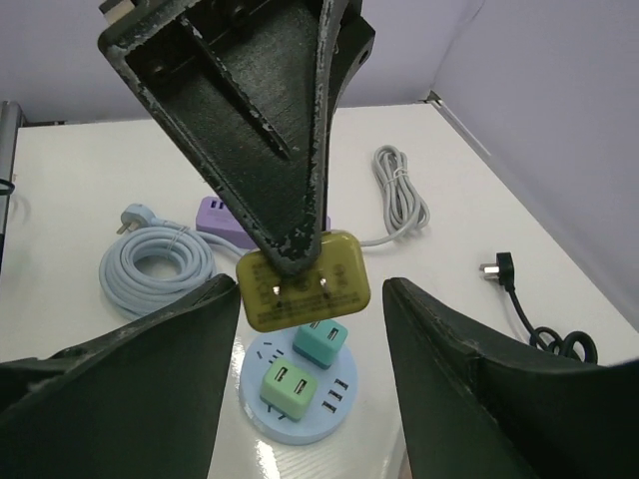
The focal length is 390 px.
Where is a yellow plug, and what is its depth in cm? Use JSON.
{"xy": [333, 289], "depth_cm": 12.3}
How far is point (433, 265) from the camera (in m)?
0.507
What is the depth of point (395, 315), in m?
0.136
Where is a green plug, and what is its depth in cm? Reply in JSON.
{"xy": [290, 388], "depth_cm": 30.1}
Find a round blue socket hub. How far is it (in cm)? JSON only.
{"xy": [331, 403], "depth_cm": 34.4}
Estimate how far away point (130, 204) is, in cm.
48.6
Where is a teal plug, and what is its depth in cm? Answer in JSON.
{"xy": [318, 341], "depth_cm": 33.4}
